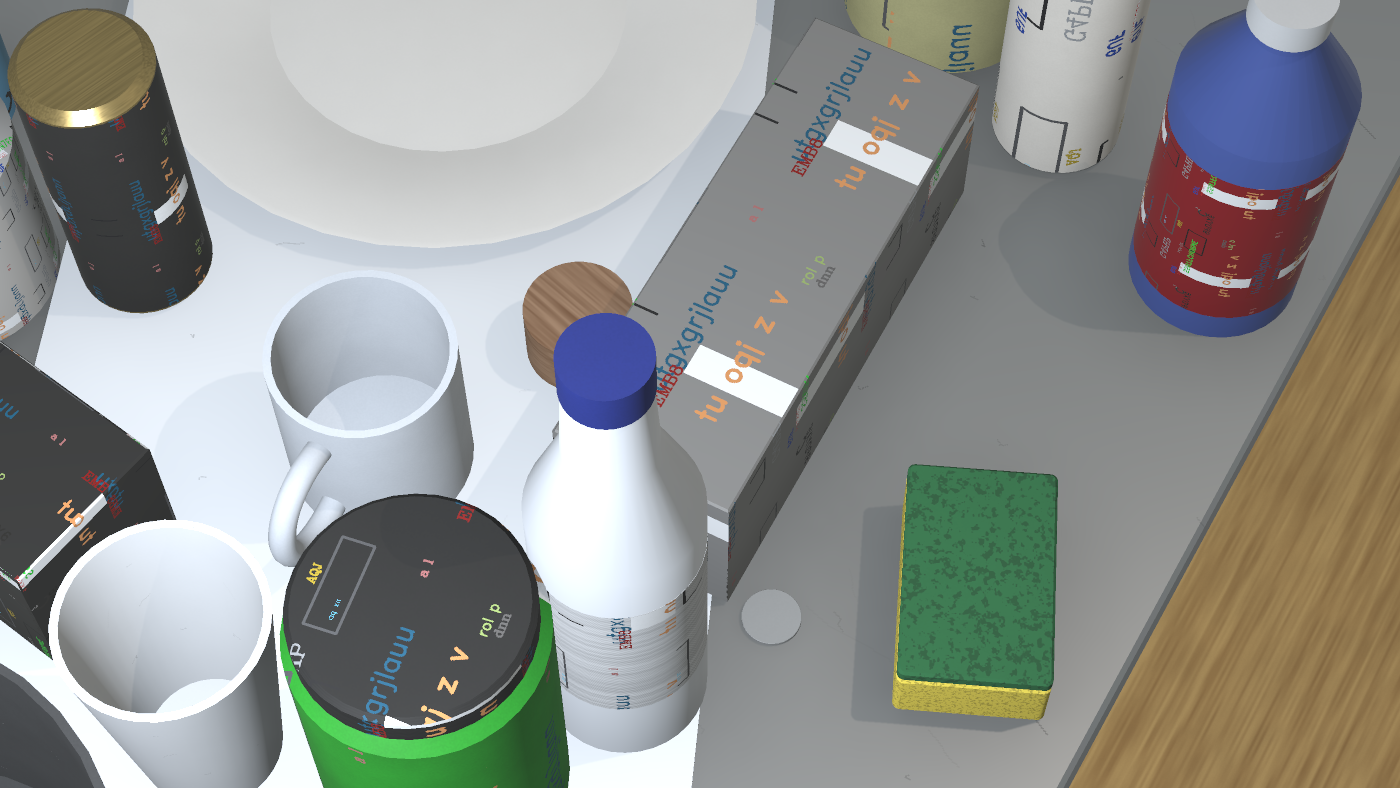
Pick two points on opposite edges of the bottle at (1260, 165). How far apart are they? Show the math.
Real span ≈ 6.6 cm
Endpoints: (1157, 138), (1332, 184)
Span in the image = √((1332 − 1157)² + (184 − 138)²) = 181 px
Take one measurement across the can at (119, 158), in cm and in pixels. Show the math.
Real span ≈ 5.2 cm
Endpoints: (45, 181), (181, 140)
Span in the image = √((181 − 45)² + (181 − 140)²) = 142 px
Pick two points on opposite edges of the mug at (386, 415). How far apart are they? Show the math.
Real span ≈ 7.1 cm
Endpoints: (277, 420), (468, 413)
Span in the image = √((468 − 277)² + (420 − 413)²) = 191 px
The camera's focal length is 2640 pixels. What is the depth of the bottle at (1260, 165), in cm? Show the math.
Depth = focal length × real span ÷ span in the image = 2640 × 6.6 ÷ 181 = 96.3 cm
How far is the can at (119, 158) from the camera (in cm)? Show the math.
Depth = focal length × real span ÷ span in the image = 2640 × 5.2 ÷ 142 = 96.7 cm
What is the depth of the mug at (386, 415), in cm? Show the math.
Depth = focal length × real span ÷ span in the image = 2640 × 7.1 ÷ 191 = 98.1 cm
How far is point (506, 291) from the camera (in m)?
1.052
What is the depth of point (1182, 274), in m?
1.015
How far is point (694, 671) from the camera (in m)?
0.926
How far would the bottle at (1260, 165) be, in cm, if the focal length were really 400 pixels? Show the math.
Depth = focal length × real span ÷ span in the image = 400 × 6.6 ÷ 181 = 14.6 cm
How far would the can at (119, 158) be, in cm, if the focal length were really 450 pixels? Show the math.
Depth = focal length × real span ÷ span in the image = 450 × 5.2 ÷ 142 = 16.5 cm
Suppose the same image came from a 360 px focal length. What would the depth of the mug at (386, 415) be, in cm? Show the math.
Depth = focal length × real span ÷ span in the image = 360 × 7.1 ÷ 191 = 13.4 cm
